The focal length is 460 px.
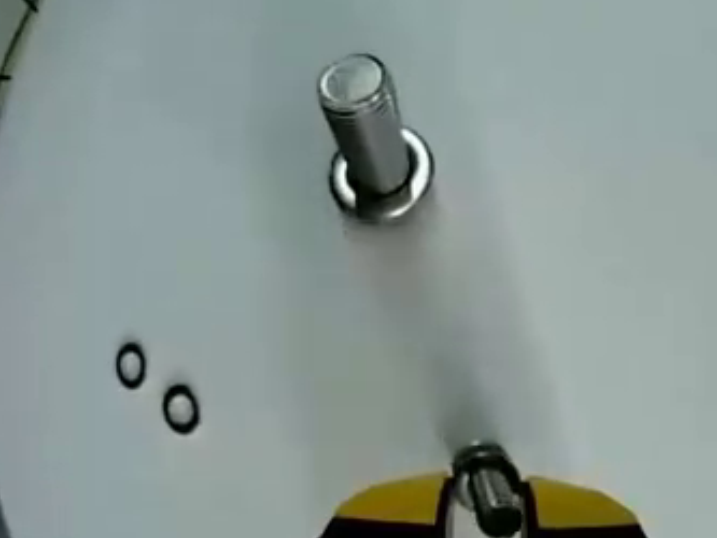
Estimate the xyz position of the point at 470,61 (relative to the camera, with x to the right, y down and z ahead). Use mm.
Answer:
(44, -90, 177)

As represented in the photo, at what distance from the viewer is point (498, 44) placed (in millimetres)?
178

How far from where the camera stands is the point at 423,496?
0.090m

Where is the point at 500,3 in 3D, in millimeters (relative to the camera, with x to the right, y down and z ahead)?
(60, -128, 184)

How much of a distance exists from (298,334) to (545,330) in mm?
87

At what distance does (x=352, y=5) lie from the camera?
19.8 cm

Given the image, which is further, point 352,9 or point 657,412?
point 352,9

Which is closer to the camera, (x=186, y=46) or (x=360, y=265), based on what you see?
(x=360, y=265)

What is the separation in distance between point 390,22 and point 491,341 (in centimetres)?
14.9

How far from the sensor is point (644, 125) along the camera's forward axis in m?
0.156

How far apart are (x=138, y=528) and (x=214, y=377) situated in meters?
0.081

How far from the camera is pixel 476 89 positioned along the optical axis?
173 mm

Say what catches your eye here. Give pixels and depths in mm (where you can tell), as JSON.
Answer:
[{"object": "small bolt", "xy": [485, 483]}, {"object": "large bolt", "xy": [373, 147], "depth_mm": 120}]

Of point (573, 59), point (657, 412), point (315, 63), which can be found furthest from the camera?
point (315, 63)

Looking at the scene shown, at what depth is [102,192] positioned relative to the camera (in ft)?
0.658

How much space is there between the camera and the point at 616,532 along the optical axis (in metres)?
0.067

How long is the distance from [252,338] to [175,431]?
0.168ft

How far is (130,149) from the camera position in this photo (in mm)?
203
